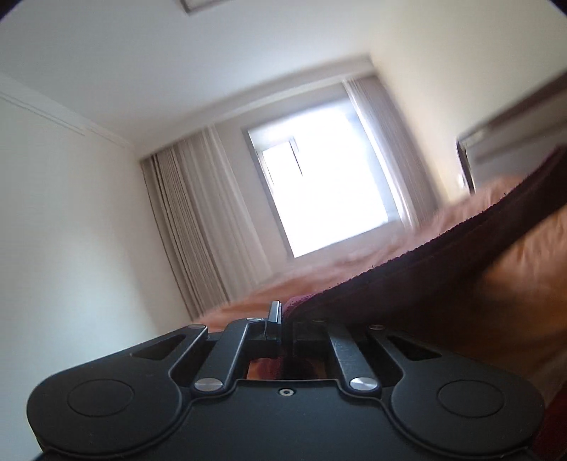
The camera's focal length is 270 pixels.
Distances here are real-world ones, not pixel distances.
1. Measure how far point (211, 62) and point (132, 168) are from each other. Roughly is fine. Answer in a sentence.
My estimate is 1.5 m.
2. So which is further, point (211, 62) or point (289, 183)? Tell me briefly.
Point (289, 183), by depth.
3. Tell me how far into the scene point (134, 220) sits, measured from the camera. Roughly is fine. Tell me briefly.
Approximately 2.5 m.
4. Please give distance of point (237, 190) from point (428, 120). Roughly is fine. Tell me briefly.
2.3 m
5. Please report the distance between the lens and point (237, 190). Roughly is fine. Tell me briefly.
About 3.0 m.
